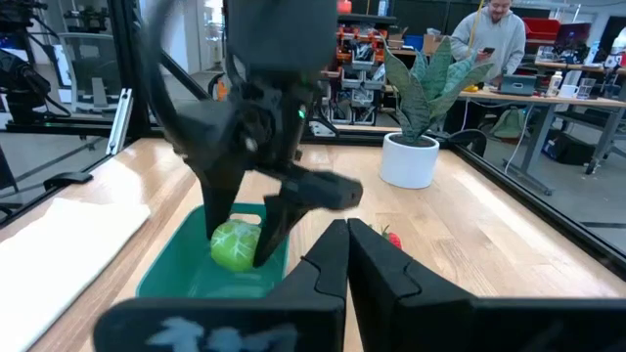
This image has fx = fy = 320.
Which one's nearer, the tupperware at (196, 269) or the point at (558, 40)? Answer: the tupperware at (196, 269)
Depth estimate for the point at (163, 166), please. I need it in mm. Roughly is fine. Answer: 591 millimetres
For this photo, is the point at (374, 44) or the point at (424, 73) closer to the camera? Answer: the point at (424, 73)
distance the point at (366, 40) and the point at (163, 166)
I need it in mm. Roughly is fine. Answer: 1947 millimetres
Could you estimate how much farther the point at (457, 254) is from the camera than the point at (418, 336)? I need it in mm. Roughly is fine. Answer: 345 millimetres
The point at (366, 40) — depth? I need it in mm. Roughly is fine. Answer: 2179 millimetres
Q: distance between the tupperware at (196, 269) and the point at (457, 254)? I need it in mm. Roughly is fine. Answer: 308 millimetres
